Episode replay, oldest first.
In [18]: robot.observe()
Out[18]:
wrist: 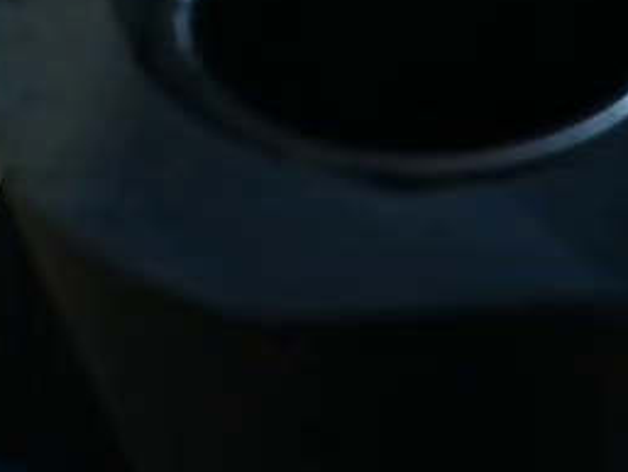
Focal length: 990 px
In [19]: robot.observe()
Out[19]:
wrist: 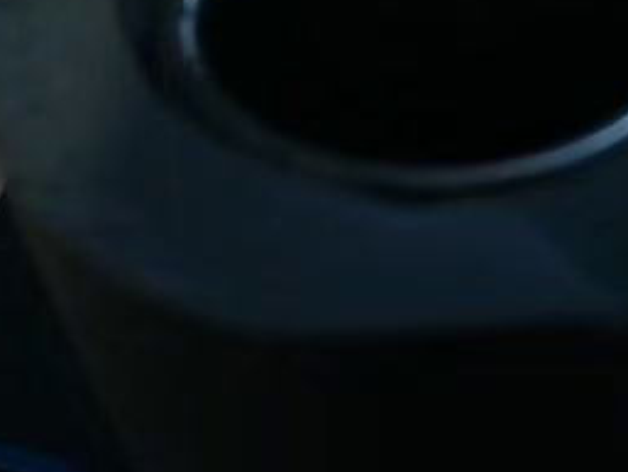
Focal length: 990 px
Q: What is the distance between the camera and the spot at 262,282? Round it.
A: Approximately 4 centimeters
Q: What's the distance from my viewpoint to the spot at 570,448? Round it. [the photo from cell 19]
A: Approximately 4 centimeters
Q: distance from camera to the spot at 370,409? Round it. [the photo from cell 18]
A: Approximately 5 centimeters
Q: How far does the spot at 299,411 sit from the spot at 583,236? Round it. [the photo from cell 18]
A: Approximately 2 centimeters
